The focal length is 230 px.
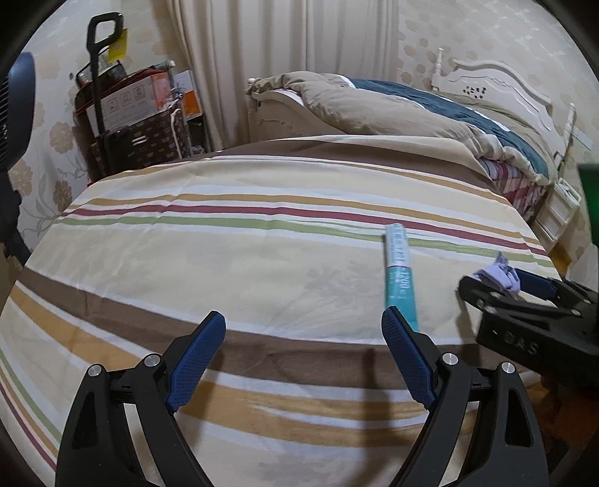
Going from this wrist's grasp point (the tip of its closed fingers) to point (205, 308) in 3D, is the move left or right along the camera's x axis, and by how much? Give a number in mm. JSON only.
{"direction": "left", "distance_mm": 65}

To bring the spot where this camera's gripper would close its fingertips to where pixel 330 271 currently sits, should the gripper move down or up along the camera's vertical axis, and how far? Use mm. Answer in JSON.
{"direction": "up", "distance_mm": 20}

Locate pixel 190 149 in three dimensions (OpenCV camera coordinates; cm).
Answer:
(-72.8, -67.4, 128.2)

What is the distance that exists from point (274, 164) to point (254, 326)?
212 millimetres

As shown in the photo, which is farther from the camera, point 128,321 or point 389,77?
point 389,77

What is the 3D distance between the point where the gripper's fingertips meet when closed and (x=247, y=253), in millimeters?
72

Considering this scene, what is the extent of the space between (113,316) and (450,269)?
28.0cm

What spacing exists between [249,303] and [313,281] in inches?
1.83

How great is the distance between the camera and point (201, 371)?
0.085 metres

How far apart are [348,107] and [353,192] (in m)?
0.369

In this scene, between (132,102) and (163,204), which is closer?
(163,204)

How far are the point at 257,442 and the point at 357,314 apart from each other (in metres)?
0.100

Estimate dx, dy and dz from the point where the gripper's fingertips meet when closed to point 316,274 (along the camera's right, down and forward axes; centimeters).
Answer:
(1.2, -1.9, 3.4)

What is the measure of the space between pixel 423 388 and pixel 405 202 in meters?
0.209

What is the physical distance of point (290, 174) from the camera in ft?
0.856

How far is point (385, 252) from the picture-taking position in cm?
17.9

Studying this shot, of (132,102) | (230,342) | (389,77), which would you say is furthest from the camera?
(389,77)

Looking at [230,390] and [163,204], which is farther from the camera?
[163,204]

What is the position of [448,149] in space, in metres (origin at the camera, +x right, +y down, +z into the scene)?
(0.226, -0.157, 0.272)

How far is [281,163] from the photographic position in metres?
0.278

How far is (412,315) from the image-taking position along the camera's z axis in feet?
0.447

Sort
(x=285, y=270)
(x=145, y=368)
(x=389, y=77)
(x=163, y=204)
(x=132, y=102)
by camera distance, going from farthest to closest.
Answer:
(x=389, y=77) → (x=132, y=102) → (x=163, y=204) → (x=285, y=270) → (x=145, y=368)

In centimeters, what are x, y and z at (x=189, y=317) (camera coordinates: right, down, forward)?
(-7.5, 4.4, 13.8)

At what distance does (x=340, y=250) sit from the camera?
18.1cm

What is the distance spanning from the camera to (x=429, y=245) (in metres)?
0.184

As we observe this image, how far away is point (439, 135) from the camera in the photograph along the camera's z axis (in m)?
0.343

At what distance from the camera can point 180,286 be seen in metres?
0.154
